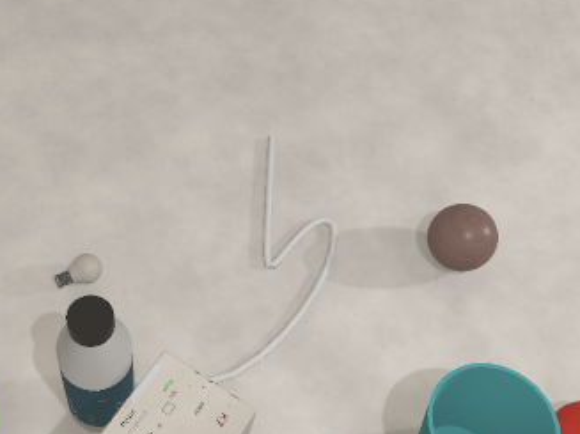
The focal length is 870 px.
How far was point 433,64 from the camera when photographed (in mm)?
887

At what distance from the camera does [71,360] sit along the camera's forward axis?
546 mm

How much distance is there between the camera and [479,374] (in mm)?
625

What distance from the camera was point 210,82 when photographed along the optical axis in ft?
2.748

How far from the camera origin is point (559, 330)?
746mm
